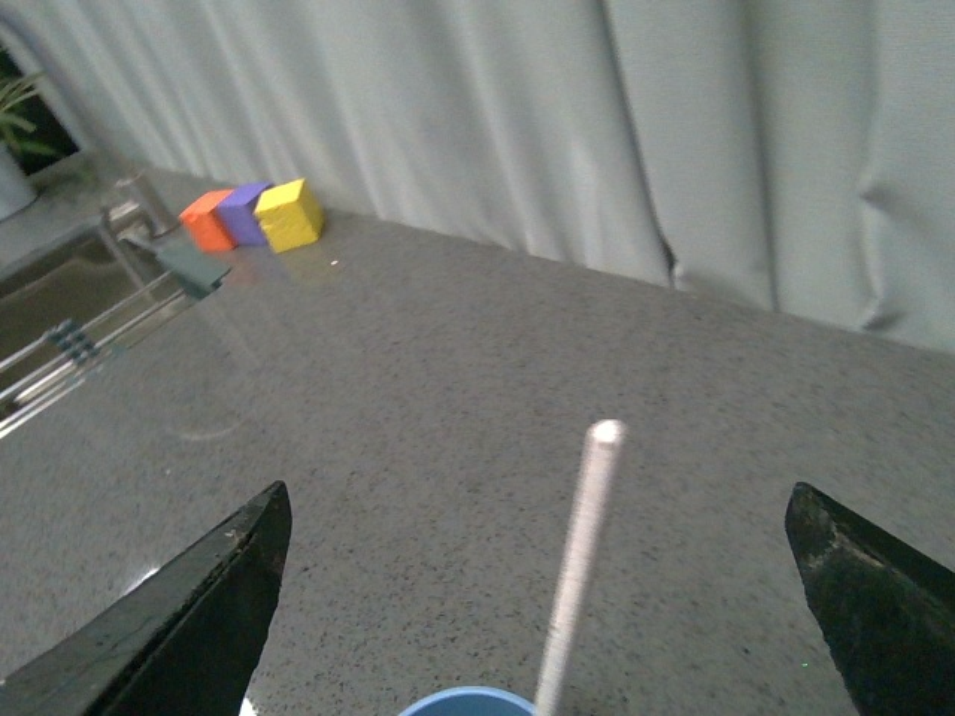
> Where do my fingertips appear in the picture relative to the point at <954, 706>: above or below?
Above.
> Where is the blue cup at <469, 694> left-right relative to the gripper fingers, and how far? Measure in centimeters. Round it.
1cm to the left.
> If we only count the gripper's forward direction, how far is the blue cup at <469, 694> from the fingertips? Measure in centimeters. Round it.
Approximately 4cm.
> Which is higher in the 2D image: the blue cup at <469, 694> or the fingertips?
The fingertips.
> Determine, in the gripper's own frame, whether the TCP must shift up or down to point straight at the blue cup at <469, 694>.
Down.
